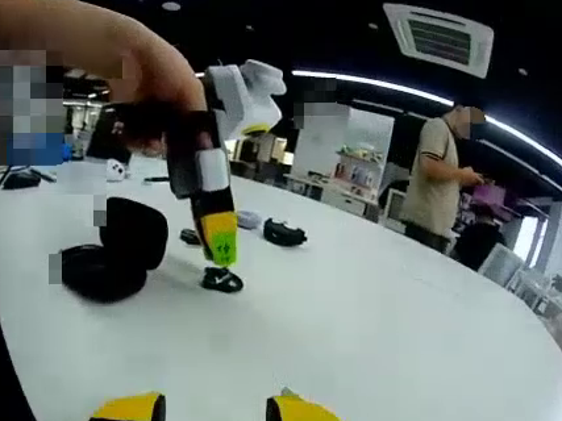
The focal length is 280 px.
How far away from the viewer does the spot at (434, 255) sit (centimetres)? about 83.7 cm
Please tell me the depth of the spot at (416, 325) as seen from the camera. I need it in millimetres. about 290 mm
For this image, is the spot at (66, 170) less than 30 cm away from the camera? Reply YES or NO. NO
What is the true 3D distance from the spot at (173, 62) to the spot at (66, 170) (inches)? about 29.7 in
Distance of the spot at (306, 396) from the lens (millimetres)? about 145 mm
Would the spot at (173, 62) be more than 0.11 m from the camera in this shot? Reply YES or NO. YES
